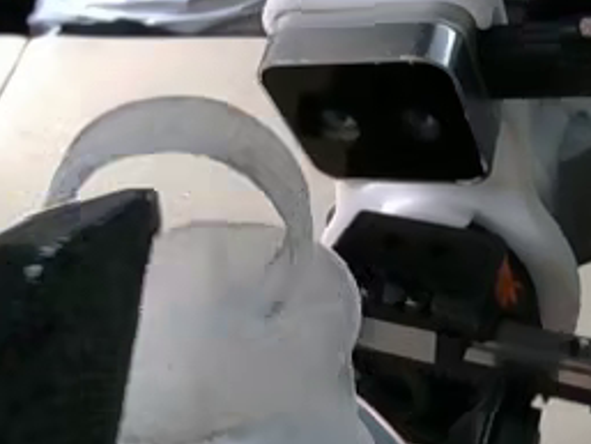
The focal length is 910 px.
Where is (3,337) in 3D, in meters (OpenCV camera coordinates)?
(-0.021, 0.008, 0.069)

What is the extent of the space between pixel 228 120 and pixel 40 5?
3.507 feet

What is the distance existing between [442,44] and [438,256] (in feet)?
0.153

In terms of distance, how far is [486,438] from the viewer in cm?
17.6

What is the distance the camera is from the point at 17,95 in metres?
0.653

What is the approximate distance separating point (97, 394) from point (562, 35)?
0.469ft

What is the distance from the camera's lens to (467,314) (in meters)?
0.181

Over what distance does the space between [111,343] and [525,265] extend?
0.131 meters

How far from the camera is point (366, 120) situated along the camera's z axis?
0.613 feet

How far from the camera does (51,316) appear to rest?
0.075 meters

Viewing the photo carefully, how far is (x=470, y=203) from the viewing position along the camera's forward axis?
0.655ft

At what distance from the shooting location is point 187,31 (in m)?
1.064

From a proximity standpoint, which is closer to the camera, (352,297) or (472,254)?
(352,297)

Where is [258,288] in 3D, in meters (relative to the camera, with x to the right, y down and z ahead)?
(-0.005, 0.009, 0.120)

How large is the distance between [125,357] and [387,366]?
10.3 centimetres

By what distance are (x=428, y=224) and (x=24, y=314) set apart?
0.137 meters

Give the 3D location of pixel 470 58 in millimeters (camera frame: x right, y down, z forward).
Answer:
(35, -33, 177)

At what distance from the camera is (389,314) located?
18.5 cm

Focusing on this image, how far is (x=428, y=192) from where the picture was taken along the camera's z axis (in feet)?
0.662
